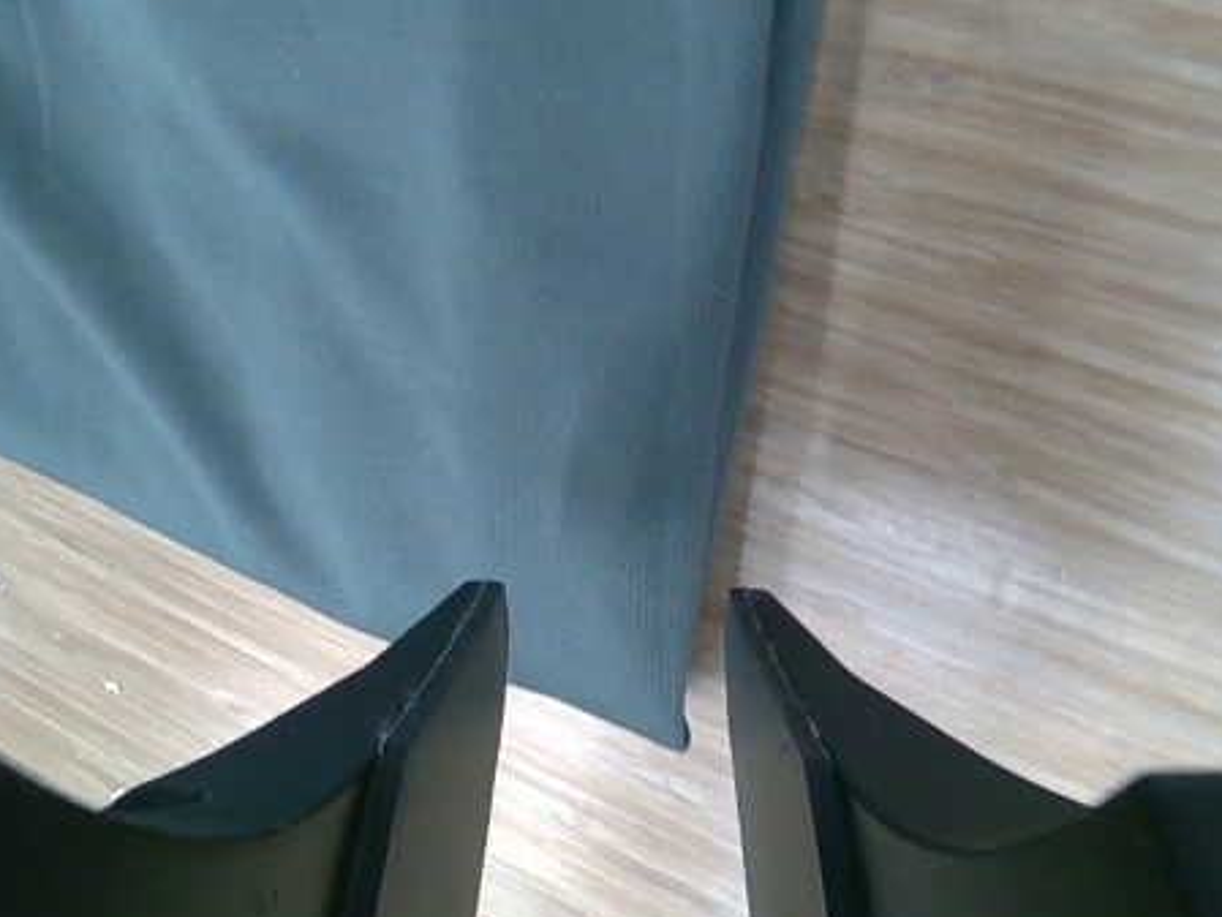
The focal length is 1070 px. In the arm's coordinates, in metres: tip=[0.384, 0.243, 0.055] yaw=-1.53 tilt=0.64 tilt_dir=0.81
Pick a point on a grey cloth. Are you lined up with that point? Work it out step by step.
Grey cloth: at (295, 183)
Where the gripper would land if lowered straight down: (696, 520)
Offset right in the image ≈ -0.075 m
Offset up in the image ≈ 0.048 m
Image right, in the arm's axes = (cos(yaw), sin(yaw)) = (cos(-1.53), sin(-1.53)) = (0.041, -0.999)
Image up, in the arm's axes = (-sin(yaw), cos(yaw)) = (0.999, 0.041)
Move = offset right × image right + offset up × image up = -0.075 × (0.041, -0.999) + 0.048 × (0.999, 0.041) = (0.045, 0.077) m
New position = tip + move = (0.384, 0.243) + (0.045, 0.077) = (0.429, 0.320) m
Distance to move = √(0.045² + 0.077²) = 0.089 m
Lined up (within 0.02 m)? 0.089 ≥ 0.02, so no
